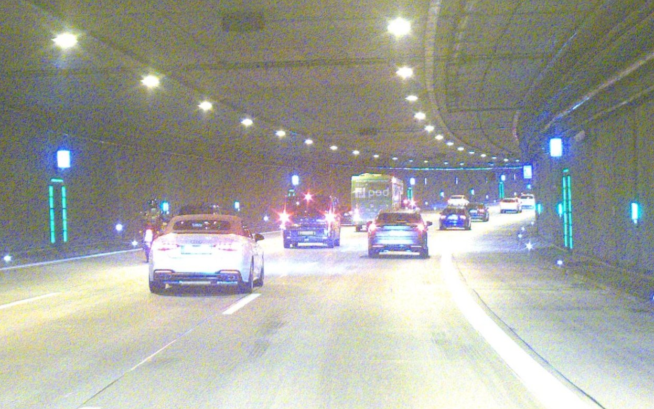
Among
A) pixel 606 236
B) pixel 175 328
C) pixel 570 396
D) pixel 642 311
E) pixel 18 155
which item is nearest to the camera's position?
pixel 570 396

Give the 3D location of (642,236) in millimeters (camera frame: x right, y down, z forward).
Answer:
(6741, 675, 38328)

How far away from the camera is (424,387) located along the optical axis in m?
15.3

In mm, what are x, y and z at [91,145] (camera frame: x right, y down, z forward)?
(-7940, -1973, 60700)

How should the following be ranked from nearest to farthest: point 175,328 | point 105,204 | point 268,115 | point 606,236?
1. point 175,328
2. point 606,236
3. point 105,204
4. point 268,115

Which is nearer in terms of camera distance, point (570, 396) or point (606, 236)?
point (570, 396)

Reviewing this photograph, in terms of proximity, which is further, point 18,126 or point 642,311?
point 18,126

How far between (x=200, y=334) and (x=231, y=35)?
17245 mm

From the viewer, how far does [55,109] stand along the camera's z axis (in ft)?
181

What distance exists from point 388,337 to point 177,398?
22.8ft

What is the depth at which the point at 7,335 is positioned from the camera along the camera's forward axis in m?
20.8

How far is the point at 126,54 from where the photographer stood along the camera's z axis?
135 feet

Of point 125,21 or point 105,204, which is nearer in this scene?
point 125,21

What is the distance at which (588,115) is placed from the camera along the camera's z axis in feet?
166

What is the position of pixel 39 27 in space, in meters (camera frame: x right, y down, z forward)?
(-5.54, -3.39, 34.77)

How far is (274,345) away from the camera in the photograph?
768 inches

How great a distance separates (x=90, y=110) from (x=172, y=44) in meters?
20.2

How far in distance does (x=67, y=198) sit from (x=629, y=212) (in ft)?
72.3

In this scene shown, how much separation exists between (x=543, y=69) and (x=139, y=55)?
46.1 ft

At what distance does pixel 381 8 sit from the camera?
108 ft

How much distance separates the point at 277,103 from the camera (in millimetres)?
61805

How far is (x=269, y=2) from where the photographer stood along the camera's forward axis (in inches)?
1253

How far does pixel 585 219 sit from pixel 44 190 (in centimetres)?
1645
